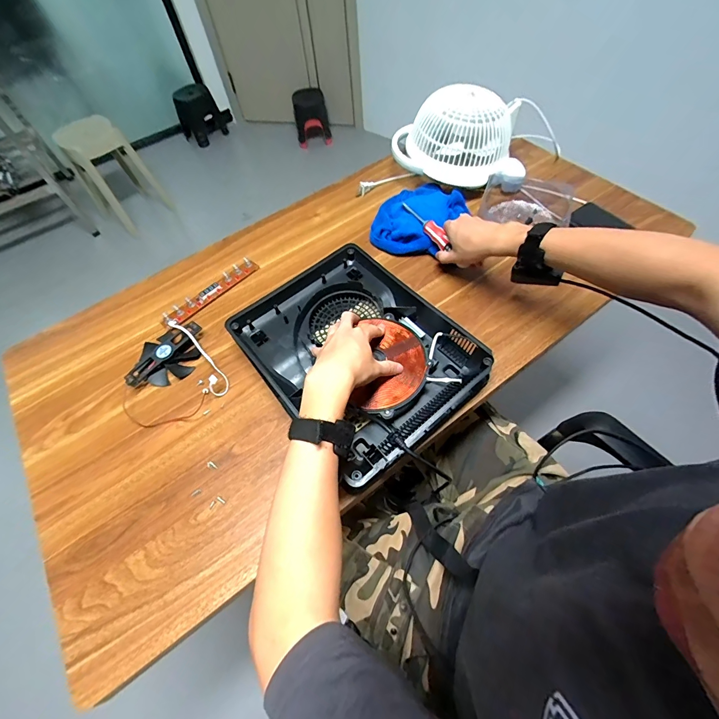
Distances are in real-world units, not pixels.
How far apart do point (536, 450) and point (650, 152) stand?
77.7 cm

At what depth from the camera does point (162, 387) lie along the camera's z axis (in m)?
0.585

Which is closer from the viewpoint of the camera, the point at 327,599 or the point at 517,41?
the point at 327,599

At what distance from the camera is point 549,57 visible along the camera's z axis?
0.570m

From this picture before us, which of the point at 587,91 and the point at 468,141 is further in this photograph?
the point at 468,141

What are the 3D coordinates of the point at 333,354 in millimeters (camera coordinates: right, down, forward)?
(-31, -6, 422)

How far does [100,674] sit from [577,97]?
1129 millimetres

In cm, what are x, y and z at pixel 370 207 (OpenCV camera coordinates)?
(2.4, -33.2, 77.2)

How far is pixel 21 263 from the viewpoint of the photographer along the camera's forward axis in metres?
1.856

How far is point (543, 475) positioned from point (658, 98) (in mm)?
726

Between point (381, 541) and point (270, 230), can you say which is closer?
point (381, 541)

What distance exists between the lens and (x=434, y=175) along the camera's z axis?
0.755 m

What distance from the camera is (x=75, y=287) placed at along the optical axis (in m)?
2.056

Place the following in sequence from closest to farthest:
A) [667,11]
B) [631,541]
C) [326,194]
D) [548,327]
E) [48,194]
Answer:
[631,541], [667,11], [548,327], [326,194], [48,194]

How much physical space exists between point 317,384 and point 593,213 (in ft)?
2.181

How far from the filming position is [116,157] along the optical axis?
6.419ft

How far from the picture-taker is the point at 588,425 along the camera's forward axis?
1.914 ft

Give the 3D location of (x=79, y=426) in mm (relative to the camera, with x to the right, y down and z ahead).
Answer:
(-445, 107, 564)

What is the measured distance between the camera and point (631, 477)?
0.341 m

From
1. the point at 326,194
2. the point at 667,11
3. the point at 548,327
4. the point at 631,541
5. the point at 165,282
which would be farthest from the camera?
the point at 326,194

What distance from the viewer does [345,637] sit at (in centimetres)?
26.8

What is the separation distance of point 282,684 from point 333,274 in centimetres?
55.1

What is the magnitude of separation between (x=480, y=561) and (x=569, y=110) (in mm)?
860
